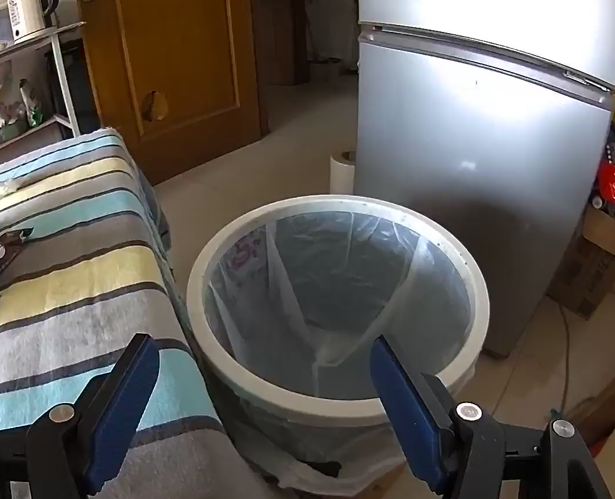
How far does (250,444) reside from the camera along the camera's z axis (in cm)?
22.4

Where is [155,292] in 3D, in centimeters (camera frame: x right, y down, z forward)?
(-9.4, 2.7, 20.8)

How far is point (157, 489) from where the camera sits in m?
0.110

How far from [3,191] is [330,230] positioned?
39.0 cm

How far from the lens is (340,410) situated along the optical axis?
189 mm

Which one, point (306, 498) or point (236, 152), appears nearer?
point (306, 498)

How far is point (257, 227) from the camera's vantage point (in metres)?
0.346

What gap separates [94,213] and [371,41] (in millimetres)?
563

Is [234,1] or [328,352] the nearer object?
[328,352]

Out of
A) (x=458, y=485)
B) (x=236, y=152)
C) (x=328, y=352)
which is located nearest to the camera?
(x=458, y=485)

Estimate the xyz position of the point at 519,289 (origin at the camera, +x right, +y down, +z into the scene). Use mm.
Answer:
(412, 75, 605)

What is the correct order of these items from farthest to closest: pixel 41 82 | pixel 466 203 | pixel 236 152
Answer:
pixel 236 152 → pixel 41 82 → pixel 466 203

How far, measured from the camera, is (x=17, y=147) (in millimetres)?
991

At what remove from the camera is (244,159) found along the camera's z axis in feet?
5.082

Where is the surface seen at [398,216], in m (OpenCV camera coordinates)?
(0.092, -0.033, 0.352)

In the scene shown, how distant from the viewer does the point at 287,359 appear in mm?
427

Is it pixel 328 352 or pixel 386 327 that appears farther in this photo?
pixel 328 352

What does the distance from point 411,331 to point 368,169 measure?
0.460m

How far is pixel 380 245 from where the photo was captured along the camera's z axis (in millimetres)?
375

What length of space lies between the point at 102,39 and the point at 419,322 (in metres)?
1.282

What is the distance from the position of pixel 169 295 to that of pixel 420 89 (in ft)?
1.782

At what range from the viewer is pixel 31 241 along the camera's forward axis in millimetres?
244

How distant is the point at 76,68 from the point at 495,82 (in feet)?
4.230
